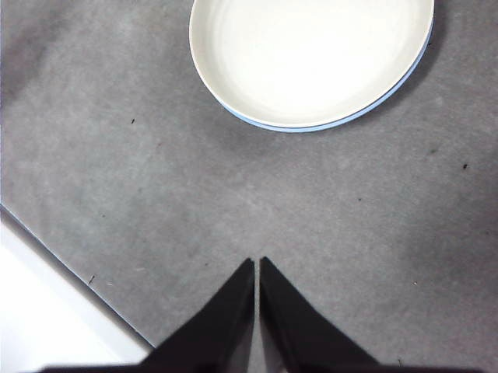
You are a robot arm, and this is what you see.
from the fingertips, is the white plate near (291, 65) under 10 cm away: no
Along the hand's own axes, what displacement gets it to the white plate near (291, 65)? right by 3.2 cm, then up by 5.9 cm, then forward by 22.5 cm
